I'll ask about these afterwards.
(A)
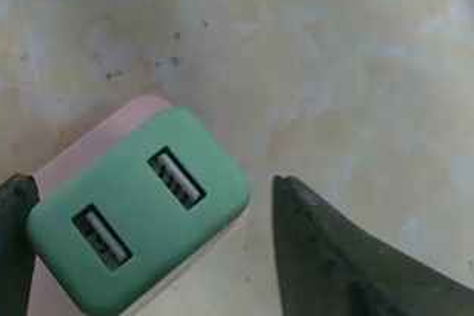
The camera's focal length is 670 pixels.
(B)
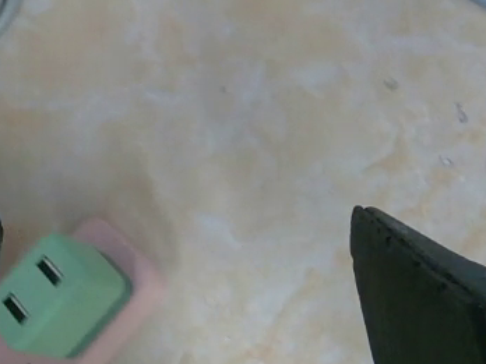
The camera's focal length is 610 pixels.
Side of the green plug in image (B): left.
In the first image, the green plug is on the left.
